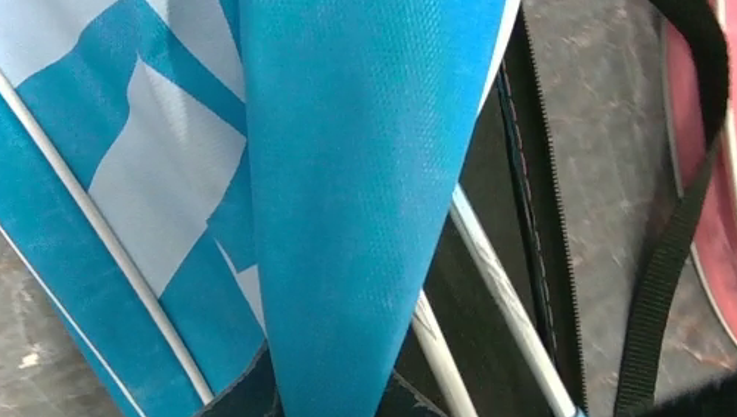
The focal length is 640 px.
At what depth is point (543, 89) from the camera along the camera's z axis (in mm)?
247

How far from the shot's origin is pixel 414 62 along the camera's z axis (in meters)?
0.08

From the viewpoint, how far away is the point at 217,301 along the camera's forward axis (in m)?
0.17

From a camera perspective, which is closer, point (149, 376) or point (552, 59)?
point (149, 376)

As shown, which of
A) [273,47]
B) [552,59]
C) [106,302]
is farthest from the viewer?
[552,59]

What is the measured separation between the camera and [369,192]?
0.08m

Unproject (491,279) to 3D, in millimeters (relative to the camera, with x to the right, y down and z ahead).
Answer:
(43, 25, 227)

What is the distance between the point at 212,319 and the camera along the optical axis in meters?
0.17

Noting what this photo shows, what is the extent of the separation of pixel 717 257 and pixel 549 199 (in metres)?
0.08

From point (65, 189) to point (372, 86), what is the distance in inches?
4.64

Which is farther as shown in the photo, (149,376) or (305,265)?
(149,376)

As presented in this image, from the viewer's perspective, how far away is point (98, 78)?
0.16 meters

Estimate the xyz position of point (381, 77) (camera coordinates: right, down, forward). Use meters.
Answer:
(0.001, -0.015, 0.076)

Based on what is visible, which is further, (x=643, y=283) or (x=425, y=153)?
(x=643, y=283)

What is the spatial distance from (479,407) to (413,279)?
0.15m

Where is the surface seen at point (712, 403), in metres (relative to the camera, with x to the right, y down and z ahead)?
(0.060, 0.034, 0.112)

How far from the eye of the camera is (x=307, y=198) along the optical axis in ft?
0.26

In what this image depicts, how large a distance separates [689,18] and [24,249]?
257 millimetres

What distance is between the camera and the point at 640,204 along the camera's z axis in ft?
0.87

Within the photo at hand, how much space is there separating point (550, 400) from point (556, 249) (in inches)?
2.20

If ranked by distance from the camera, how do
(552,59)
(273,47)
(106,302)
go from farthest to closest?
(552,59)
(106,302)
(273,47)

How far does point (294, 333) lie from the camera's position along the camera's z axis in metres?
0.09

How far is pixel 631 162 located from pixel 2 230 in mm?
229
